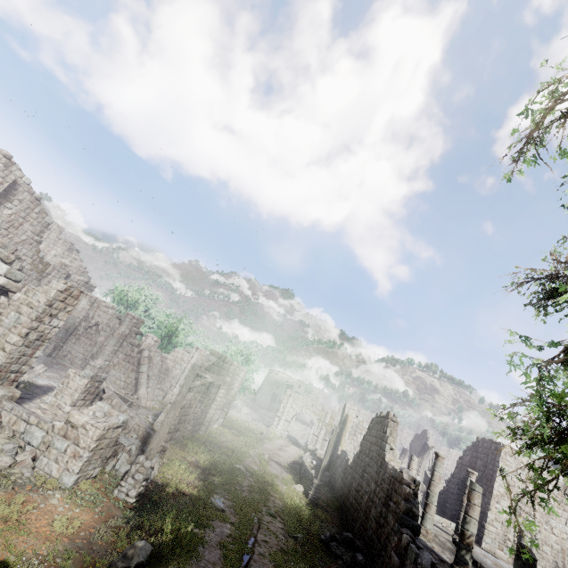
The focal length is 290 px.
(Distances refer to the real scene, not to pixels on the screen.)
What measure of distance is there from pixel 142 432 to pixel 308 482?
1430cm

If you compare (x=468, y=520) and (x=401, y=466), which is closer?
(x=468, y=520)

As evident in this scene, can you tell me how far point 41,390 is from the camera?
52.0ft

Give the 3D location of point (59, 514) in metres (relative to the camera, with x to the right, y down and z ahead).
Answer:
(-6.02, 6.18, 7.63)

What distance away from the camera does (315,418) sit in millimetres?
39427

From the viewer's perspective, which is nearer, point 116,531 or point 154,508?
point 116,531

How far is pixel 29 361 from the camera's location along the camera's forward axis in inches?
443

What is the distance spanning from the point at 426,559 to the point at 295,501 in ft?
30.4

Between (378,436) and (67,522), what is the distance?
15672 millimetres

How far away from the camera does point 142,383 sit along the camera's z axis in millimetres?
23211

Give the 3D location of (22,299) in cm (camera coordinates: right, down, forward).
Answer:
(-1016, 61, 1111)

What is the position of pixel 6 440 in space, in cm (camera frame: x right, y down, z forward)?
(-893, 504, 919)

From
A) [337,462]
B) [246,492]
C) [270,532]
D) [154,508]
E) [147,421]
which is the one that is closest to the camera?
[154,508]

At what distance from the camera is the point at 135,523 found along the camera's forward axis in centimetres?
855

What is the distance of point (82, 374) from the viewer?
14.8 m

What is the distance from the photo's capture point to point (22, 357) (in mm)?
10906

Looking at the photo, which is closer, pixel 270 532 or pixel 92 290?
pixel 270 532

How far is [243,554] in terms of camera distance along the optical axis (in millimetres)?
9502

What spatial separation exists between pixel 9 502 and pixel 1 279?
28.1 feet

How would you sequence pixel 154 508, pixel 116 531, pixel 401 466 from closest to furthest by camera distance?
pixel 116 531 < pixel 154 508 < pixel 401 466

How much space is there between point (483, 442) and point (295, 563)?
20.9 m

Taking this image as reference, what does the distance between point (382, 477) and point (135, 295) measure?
130 feet

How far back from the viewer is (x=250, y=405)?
233ft
